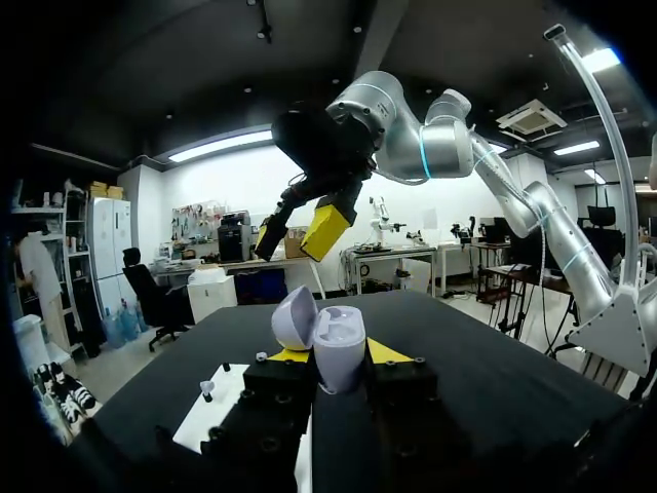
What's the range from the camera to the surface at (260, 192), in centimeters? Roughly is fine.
Maybe 295 centimeters.
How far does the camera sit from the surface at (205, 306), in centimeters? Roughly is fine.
Maybe 185 centimeters.
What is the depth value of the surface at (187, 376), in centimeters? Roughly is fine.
The depth is 25 centimeters.
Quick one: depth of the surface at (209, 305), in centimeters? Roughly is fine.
Depth: 187 centimeters.
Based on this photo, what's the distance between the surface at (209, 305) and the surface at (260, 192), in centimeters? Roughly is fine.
Roughly 182 centimeters.
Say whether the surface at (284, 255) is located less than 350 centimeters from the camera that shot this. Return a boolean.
True
